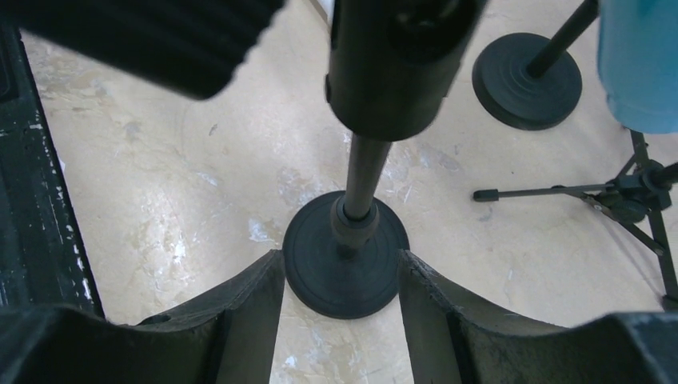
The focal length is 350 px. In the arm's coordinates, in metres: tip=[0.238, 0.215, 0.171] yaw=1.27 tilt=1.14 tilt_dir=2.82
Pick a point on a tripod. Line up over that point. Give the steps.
Tripod: at (632, 198)
Going straight down, the gripper lands at: (335, 284)
Gap right in the image ≈ 0.229 m
Gap up in the image ≈ 0.061 m
Image right, in the arm's axes = (cos(yaw), sin(yaw)) = (cos(1.27), sin(1.27)) = (0.296, 0.955)
Image up, in the arm's axes = (-sin(yaw), cos(yaw)) = (-0.955, 0.296)
Move = gap right × image right + gap up × image up = 0.229 × (0.296, 0.955) + 0.061 × (-0.955, 0.296) = (0.010, 0.237) m
New position = tip + move = (0.238, 0.215) + (0.010, 0.237) = (0.248, 0.452) m
Distance to move = √(0.010² + 0.237²) = 0.237 m
Lined up to begin with (within 0.02 m)? 0.237 ≥ 0.02, so no
